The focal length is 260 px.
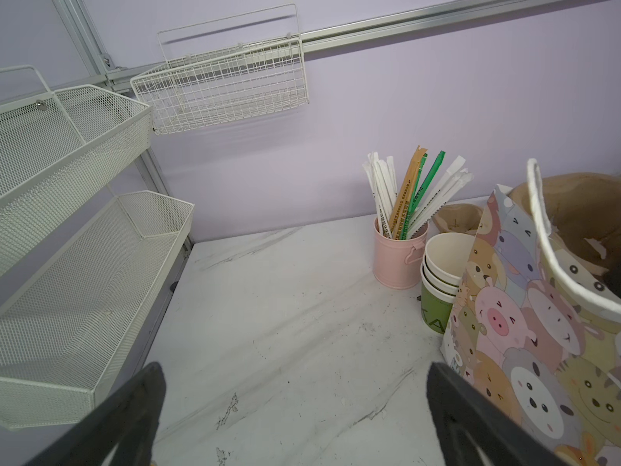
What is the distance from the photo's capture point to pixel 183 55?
49.5cm

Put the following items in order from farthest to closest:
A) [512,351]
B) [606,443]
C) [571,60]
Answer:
[571,60] → [512,351] → [606,443]

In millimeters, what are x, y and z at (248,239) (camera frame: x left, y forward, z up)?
(170, 704, -15)

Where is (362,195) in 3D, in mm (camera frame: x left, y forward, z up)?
(-137, 709, 95)

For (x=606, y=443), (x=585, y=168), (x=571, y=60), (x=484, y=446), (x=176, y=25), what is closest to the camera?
(x=484, y=446)

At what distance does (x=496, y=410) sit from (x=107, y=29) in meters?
0.715

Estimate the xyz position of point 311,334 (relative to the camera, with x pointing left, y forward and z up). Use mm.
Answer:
(-1, 465, -167)

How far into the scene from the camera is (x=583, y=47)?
21.61 inches

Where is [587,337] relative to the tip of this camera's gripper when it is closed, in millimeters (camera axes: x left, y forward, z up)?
(-185, 85, -14)

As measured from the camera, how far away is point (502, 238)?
24.7 centimetres

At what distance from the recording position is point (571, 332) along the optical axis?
0.192 meters

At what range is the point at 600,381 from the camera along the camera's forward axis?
0.177 metres

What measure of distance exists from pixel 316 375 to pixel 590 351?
0.319 m

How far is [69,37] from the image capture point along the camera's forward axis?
44.6 centimetres

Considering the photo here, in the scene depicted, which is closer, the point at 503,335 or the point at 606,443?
the point at 606,443

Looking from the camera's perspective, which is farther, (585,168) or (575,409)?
(585,168)

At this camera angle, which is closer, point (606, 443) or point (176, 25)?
point (606, 443)

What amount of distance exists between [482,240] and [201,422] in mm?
434

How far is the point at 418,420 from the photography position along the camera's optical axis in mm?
353

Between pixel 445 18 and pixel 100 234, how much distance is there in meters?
0.712

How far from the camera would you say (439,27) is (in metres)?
0.508

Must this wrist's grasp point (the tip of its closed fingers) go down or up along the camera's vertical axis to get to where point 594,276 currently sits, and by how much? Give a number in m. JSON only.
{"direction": "up", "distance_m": 0.025}

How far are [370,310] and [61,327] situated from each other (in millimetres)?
474

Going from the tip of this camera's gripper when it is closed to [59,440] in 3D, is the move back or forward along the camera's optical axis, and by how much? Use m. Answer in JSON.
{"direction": "back", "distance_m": 0.034}

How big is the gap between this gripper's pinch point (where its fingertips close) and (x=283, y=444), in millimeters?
334

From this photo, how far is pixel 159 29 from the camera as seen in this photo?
1.571 ft

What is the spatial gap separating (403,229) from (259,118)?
382 millimetres
